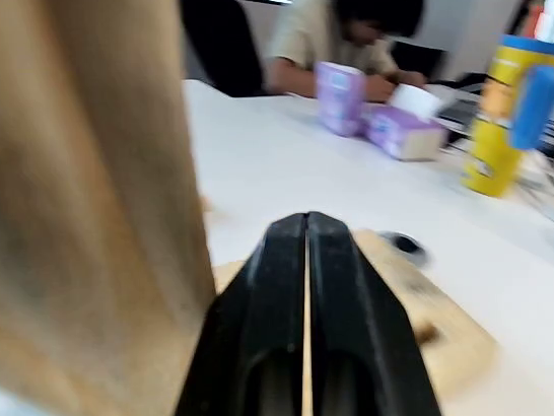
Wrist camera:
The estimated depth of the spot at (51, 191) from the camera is 7 cm.
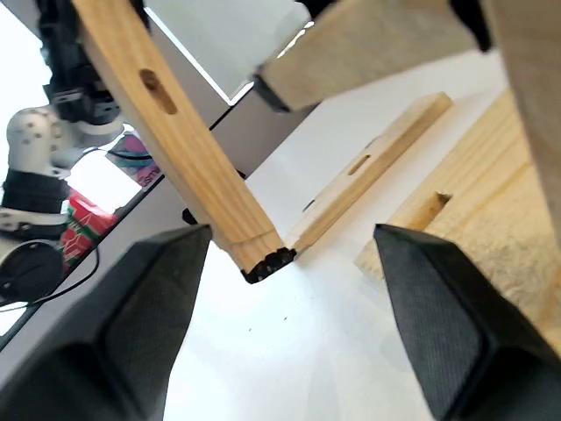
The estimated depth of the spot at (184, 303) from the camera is 8 cm.
